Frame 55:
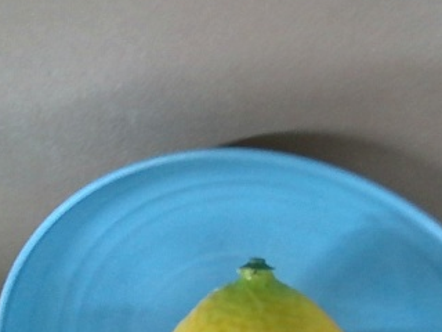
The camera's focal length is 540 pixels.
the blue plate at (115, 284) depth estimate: 21.1 cm
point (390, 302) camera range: 17.2 cm
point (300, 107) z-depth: 18.5 cm
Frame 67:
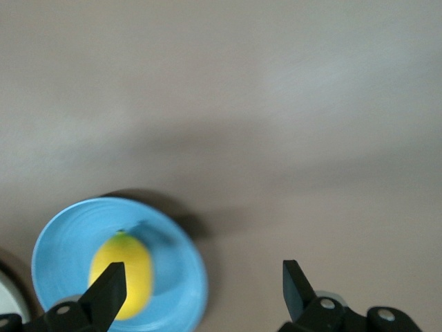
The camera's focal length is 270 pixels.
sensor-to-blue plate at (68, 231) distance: 31.4 cm
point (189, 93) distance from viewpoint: 28.6 cm
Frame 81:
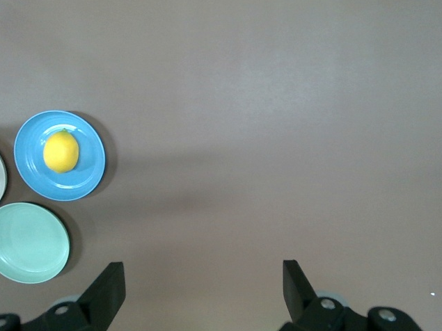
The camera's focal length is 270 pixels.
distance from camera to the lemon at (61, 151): 54.1 cm
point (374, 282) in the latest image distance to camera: 62.3 cm
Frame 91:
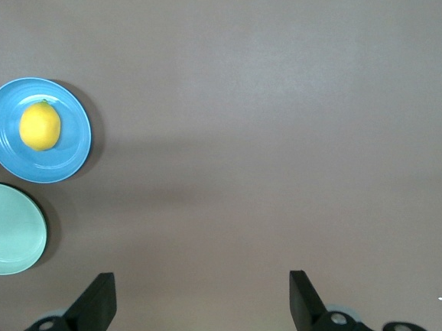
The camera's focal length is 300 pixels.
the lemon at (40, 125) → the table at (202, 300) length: 47.6 cm
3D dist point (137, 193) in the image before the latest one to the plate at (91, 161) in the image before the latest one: 12.1 cm
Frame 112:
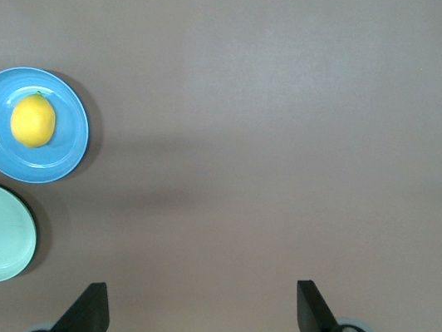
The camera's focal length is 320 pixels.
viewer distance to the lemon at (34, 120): 51.4 cm
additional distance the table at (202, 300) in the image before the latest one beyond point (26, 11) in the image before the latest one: 10.2 cm
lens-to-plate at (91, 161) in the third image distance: 59.6 cm
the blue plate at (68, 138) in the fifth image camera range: 57.2 cm
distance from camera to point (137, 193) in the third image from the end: 61.6 cm
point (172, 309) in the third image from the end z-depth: 65.4 cm
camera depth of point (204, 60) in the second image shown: 27.8 cm
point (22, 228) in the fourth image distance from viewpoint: 60.9 cm
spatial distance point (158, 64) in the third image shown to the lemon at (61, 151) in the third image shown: 26.7 cm
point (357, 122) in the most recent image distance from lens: 57.1 cm
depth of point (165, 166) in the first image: 18.6 cm
